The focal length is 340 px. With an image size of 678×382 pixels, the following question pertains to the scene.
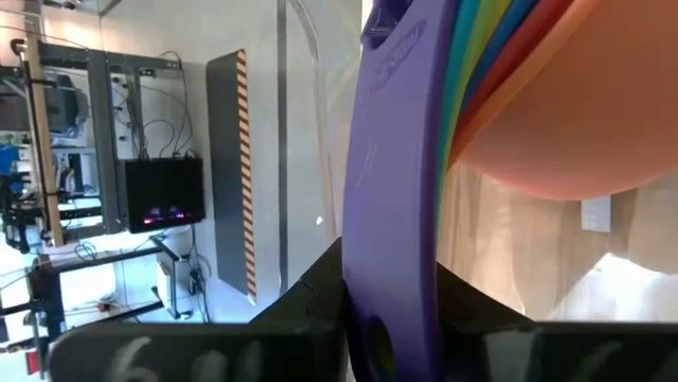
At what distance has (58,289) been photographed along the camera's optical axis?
231.2 centimetres

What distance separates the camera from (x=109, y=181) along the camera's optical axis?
7.651 ft

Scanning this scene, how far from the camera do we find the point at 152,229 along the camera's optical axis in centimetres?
231.2

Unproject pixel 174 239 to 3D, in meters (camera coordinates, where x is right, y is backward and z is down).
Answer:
(-1.423, -2.913, 0.385)

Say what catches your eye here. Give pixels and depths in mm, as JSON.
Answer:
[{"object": "orange cup", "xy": [572, 127], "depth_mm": 94}, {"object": "purple handle", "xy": [397, 211], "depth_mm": 60}]

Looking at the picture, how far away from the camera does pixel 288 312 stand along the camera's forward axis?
6.1 cm

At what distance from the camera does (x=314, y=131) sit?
5.280 feet

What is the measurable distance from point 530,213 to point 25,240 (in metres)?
3.075

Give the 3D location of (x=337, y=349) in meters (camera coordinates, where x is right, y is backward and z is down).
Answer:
(-0.001, -0.059, 0.027)

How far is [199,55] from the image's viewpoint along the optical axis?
7.667 ft

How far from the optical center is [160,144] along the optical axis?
2636 mm

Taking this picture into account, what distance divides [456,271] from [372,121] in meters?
0.134

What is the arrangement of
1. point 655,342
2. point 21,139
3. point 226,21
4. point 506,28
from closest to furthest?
1. point 655,342
2. point 506,28
3. point 226,21
4. point 21,139

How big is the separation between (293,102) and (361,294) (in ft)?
5.601

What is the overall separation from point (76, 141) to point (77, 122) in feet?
0.484

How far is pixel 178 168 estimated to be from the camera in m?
2.366

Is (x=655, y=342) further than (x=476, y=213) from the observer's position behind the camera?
No

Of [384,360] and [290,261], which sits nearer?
[384,360]
